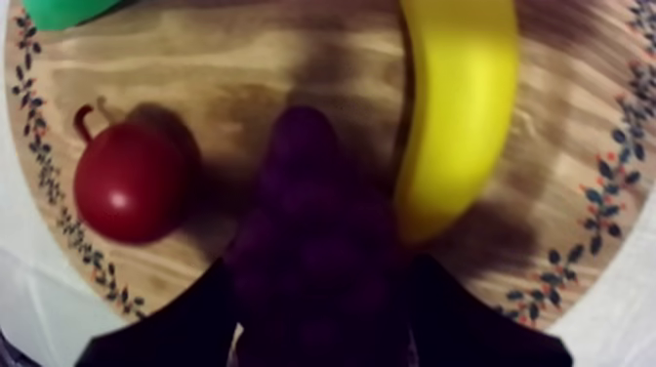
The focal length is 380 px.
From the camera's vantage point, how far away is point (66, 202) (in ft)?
0.524

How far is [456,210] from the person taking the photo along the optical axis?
0.366ft

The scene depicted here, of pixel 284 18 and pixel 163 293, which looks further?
pixel 163 293

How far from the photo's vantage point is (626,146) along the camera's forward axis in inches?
4.42

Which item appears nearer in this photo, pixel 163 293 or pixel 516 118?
pixel 516 118

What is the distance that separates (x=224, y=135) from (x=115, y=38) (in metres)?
0.067

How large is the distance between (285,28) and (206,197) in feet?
0.247

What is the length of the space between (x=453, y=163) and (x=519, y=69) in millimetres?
47

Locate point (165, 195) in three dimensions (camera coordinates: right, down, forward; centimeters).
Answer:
(-5.8, 0.4, 11.7)

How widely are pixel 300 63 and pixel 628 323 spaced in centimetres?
20.7

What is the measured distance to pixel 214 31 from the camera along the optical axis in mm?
128

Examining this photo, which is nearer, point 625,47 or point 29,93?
point 625,47

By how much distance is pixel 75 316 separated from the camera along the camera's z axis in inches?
8.23

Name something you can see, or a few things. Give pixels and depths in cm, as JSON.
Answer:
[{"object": "small red fruit", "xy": [128, 180], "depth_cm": 10.9}, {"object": "banana", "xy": [460, 108], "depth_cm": 9.4}]

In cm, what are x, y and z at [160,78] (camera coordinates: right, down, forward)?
(-7.2, -4.3, 13.6)

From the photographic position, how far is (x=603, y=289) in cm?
14.6

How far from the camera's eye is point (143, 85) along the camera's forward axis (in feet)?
0.453

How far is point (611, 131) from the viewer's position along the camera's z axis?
4.41 inches
